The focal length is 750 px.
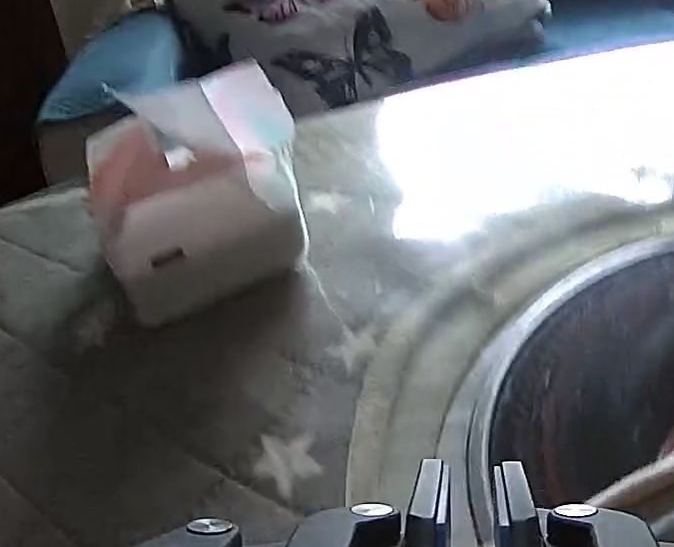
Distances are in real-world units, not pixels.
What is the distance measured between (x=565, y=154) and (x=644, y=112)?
7.0 centimetres

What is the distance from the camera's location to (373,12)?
4.362 feet

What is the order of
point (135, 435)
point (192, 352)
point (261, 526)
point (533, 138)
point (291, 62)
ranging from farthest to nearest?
point (291, 62) > point (533, 138) > point (192, 352) > point (135, 435) > point (261, 526)

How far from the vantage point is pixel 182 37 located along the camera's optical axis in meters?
1.41

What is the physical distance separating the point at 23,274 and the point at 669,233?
347 mm

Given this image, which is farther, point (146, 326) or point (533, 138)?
point (533, 138)

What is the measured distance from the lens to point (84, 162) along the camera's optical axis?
1.10m

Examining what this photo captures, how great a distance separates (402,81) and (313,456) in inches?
45.83

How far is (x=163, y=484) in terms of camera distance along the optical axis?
25.5 cm

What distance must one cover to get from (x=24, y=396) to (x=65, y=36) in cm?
171.9

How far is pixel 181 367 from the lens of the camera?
1.008 ft

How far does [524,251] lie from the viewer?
1.051 ft

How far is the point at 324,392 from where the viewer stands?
27.5 centimetres

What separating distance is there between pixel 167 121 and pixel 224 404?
0.13m

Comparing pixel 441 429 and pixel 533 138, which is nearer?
pixel 441 429

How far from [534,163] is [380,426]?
0.19m

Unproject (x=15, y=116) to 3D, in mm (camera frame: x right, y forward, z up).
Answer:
(-945, 1984, 451)

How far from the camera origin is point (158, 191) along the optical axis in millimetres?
318

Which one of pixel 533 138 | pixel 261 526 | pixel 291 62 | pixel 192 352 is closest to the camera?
pixel 261 526

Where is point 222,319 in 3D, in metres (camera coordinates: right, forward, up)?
(-0.051, 0.328, -0.020)

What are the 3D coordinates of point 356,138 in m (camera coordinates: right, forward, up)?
(0.011, 0.450, 0.082)

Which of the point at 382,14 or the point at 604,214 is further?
the point at 382,14

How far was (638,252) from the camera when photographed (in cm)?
30.3
